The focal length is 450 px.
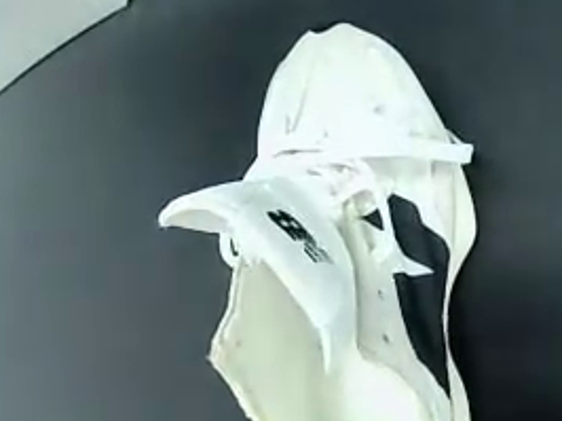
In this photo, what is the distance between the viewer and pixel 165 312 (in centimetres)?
31.5

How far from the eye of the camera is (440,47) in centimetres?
25.8

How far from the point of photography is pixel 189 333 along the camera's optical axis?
0.303 metres

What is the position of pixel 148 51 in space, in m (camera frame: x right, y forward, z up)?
(-0.129, 0.378, 0.142)

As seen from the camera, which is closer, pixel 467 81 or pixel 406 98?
pixel 406 98

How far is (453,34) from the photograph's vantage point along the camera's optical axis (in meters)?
0.256

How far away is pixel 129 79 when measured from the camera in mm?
382

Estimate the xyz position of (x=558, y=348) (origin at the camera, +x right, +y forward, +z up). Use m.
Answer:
(0.146, 0.195, -0.073)

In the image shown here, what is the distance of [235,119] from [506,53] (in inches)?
7.32

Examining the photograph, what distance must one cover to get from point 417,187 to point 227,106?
0.561 ft

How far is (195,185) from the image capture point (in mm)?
320

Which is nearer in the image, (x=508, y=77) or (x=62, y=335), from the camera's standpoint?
(x=508, y=77)

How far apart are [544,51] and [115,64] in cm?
36.6

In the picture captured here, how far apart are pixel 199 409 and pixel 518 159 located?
0.266 m

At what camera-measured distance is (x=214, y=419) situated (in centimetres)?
28.4

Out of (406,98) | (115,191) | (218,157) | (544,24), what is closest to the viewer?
(406,98)

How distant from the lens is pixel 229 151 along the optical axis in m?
0.312

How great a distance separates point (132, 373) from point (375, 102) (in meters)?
0.267

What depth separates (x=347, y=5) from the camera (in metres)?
0.295

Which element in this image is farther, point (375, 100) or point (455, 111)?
point (455, 111)

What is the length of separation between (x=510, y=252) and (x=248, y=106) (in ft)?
0.660

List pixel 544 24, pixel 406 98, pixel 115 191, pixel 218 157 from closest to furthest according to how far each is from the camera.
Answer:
pixel 406 98, pixel 544 24, pixel 218 157, pixel 115 191

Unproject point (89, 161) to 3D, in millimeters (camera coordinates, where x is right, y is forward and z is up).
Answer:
(-182, 386, 49)
